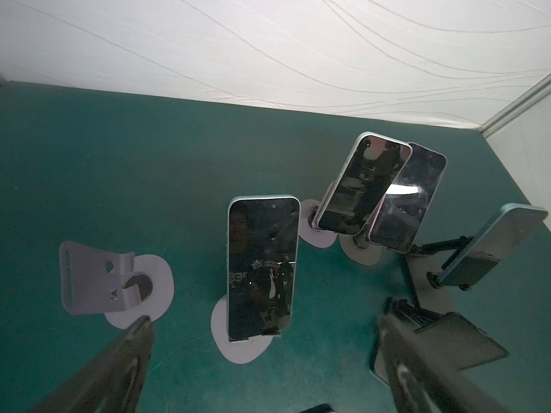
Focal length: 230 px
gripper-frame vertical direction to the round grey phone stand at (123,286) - down
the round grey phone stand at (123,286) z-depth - 0.25 m
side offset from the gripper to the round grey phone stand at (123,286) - left 0.15 m
